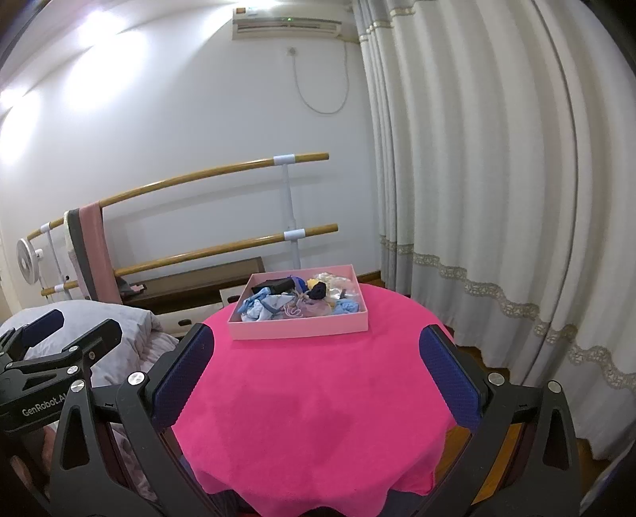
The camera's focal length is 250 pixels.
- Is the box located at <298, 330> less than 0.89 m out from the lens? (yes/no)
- Yes.
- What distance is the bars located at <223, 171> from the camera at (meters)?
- Around 1.344 m.
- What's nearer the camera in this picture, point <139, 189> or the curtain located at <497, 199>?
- the curtain located at <497, 199>
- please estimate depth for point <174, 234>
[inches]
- Roughly 63.3 in from the viewpoint.
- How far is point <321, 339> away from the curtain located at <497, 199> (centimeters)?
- Around 100.1 cm.
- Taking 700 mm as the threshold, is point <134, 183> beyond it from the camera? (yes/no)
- Yes.
